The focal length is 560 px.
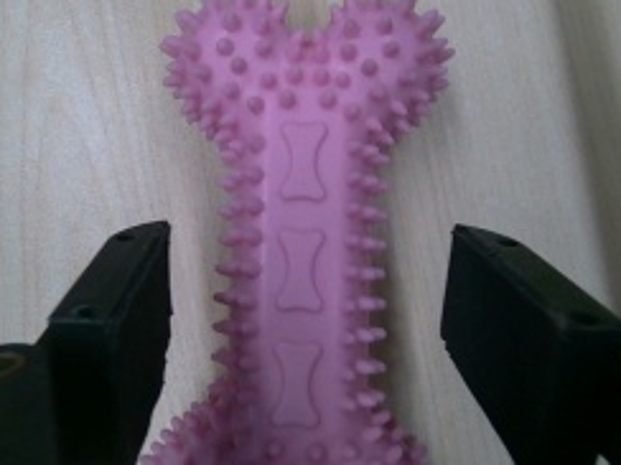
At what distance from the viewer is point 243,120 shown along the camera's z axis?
0.113 metres

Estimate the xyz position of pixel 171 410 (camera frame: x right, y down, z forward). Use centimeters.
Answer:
(-3.2, 4.1, 12.7)

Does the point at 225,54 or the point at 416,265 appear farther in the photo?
the point at 416,265

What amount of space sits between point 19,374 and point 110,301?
0.014m

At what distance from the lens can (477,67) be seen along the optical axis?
139 mm

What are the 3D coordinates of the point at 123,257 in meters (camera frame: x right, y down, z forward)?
(-0.028, 0.004, 0.082)

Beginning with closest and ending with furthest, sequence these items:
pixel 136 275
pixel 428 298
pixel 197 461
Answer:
pixel 136 275
pixel 197 461
pixel 428 298

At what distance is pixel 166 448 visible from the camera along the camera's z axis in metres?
0.092

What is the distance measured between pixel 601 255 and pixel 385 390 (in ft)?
0.195

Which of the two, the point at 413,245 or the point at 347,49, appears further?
the point at 413,245

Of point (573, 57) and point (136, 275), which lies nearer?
point (136, 275)

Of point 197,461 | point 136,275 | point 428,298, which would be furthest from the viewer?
point 428,298

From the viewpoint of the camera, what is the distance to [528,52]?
5.50 inches

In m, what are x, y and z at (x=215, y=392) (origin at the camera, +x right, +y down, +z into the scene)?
(-0.018, 0.030, 0.105)

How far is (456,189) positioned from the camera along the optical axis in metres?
0.136

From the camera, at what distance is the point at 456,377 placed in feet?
0.435

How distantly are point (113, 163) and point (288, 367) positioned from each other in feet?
0.223

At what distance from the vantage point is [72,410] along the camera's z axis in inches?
2.68

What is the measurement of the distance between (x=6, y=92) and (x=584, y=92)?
0.471ft

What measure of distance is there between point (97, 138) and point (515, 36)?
0.106 metres

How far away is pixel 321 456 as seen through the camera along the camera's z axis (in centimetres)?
10.3

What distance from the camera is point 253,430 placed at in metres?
0.104

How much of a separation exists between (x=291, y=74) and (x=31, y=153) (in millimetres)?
71
